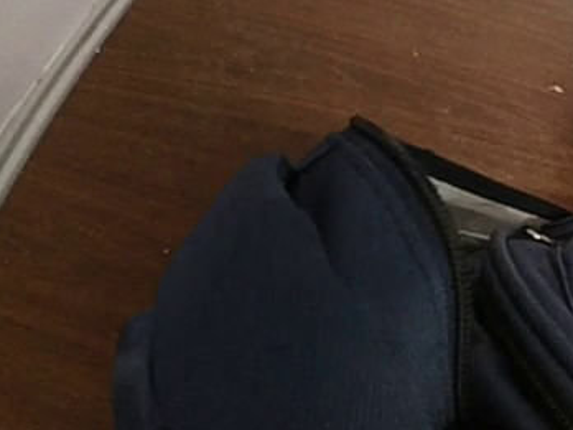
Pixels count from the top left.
Input: Let me check the distance from the spot at pixel x=83, y=130 to the spot at pixel x=542, y=14. (in millimetres) Answer in a sentence.
Output: Measured point to point, the spot at pixel x=83, y=130 and the spot at pixel x=542, y=14 are 428 millimeters apart.
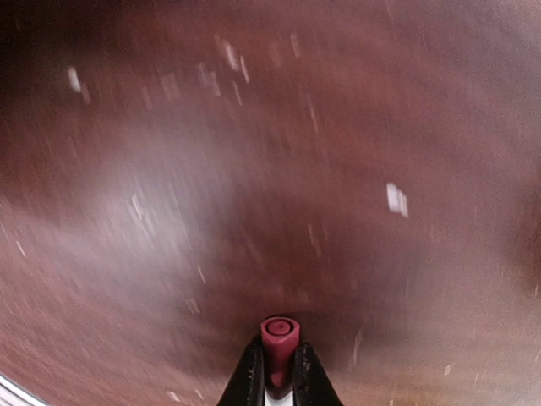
Input: Let me check the distance from the spot at pixel x=55, y=377 to the spot at pixel x=307, y=331. (in millimetres) Answer in a sentence.
Output: Measured point to point, the spot at pixel x=55, y=377 and the spot at pixel x=307, y=331 are 134 millimeters apart.
